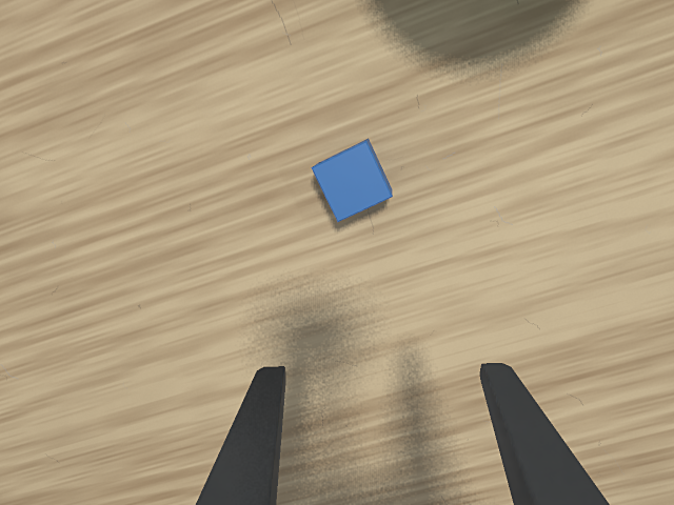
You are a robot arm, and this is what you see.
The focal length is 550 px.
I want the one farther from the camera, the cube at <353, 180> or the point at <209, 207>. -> point at <209, 207>
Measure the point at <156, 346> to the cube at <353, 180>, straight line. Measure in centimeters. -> 12.9
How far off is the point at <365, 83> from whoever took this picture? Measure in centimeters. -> 22.5
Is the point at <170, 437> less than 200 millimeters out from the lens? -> No.
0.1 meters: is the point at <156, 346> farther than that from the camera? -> Yes.
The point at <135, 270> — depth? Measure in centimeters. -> 25.4
